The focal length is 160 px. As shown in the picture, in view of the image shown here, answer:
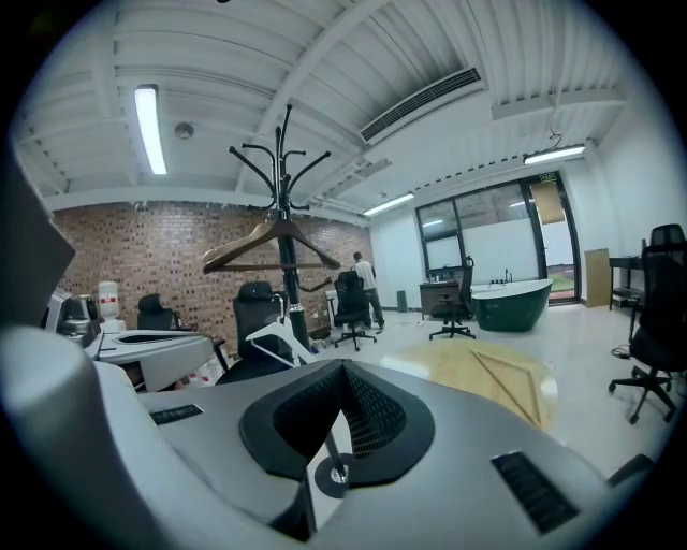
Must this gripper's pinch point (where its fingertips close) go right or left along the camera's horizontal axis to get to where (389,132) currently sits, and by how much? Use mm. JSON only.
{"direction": "right", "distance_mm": 637}

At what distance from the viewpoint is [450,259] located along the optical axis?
13.863ft

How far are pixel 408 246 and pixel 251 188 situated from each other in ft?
15.002

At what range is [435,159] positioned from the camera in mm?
2776

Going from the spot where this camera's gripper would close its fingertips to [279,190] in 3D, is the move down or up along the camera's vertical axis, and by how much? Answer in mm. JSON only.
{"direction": "up", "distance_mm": 380}

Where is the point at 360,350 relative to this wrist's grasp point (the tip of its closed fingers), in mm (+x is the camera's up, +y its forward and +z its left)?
(-1394, 2648, -310)

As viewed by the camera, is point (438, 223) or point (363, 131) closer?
point (363, 131)

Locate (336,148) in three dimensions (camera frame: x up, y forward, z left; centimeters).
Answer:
(212.0, 245.8, 11.8)

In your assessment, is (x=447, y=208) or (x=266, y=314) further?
(x=447, y=208)

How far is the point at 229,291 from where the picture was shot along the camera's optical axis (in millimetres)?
2735

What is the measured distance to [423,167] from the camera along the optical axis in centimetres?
306.6

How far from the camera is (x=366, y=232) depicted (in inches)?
224.52

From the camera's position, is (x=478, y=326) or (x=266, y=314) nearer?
(x=266, y=314)

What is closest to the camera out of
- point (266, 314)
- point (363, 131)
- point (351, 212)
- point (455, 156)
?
point (266, 314)

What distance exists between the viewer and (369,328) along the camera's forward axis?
3904 millimetres

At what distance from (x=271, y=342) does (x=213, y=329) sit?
203.0cm

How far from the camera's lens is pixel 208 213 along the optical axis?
2.564 m

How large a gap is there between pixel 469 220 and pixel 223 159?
5783mm

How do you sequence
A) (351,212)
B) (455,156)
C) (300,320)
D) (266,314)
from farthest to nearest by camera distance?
(351,212) > (455,156) > (266,314) > (300,320)

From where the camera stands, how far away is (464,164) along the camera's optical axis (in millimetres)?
2848

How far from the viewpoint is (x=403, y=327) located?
3610 millimetres

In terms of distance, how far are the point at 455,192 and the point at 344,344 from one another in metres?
4.878

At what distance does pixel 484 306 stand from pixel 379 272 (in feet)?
11.928

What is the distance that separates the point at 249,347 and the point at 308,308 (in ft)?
7.695

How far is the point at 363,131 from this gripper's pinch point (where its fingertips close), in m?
2.643

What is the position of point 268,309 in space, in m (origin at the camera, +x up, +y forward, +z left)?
(-0.406, 1.569, 0.765)

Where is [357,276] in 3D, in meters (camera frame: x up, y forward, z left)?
(-0.131, 3.449, -0.312)
